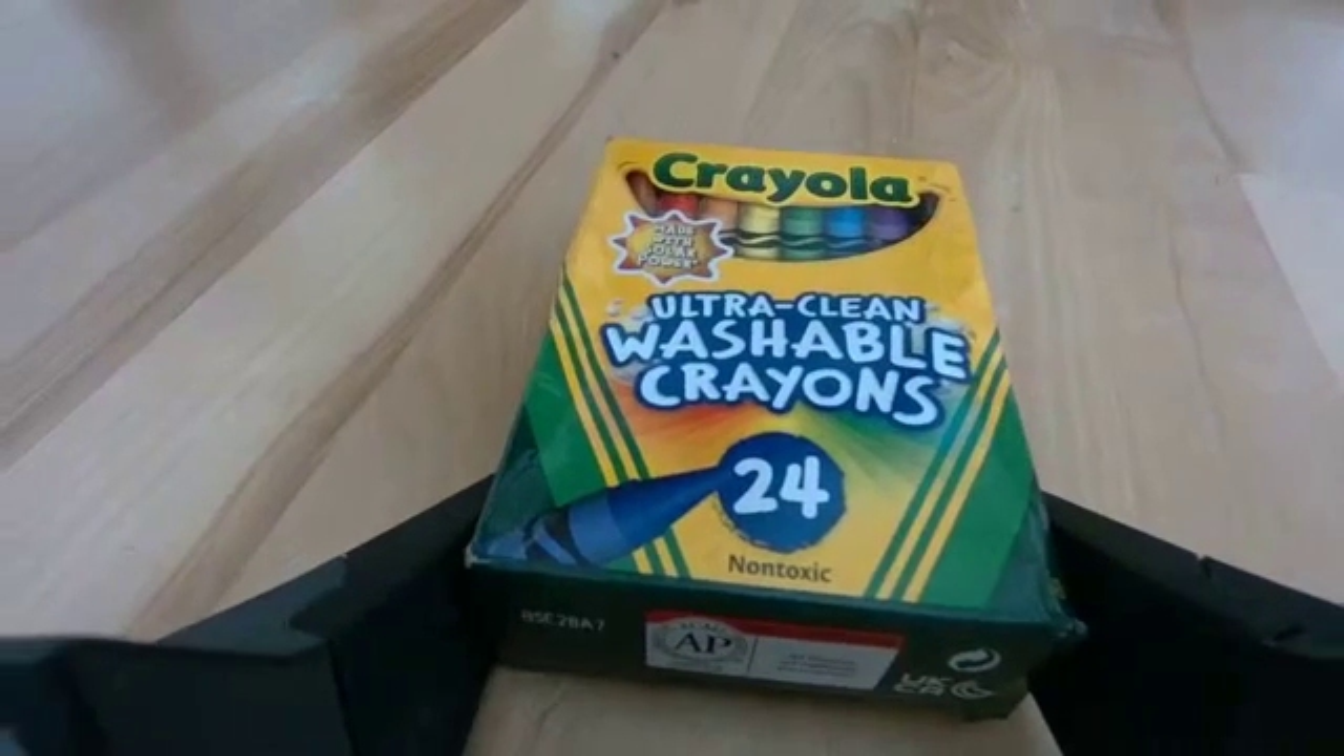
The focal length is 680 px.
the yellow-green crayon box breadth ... 6.3 cm
